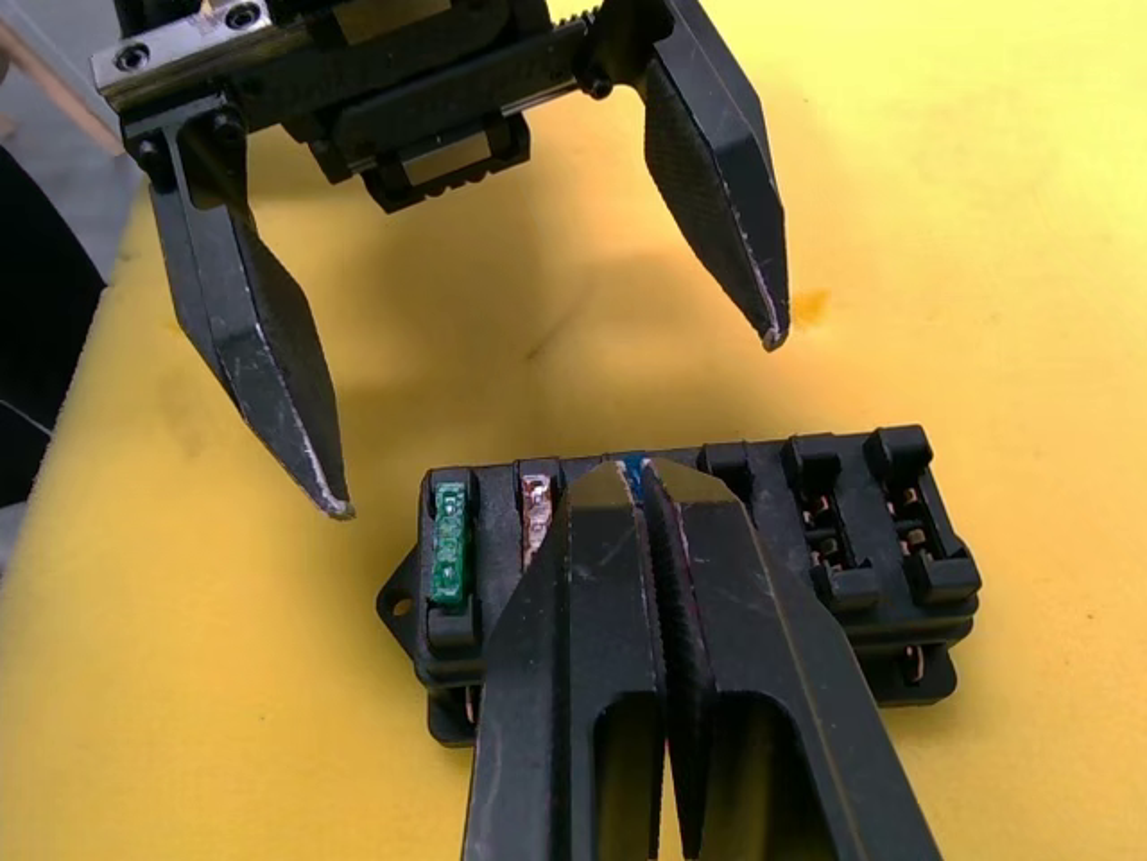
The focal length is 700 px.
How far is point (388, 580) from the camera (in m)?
0.144
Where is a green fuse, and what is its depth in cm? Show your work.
Location: (452, 528)
Endpoints: (449, 607), (456, 483)
Apparent size = sqrt((456 - 449)^2 + (607 - 483)^2) = 124 px
Physical size: about 2.2 cm
Depth = focal length * physical size / apparent size = 700 * 2.2 / 124 = 12.4 cm
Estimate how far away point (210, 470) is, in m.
0.161
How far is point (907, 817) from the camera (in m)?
0.053
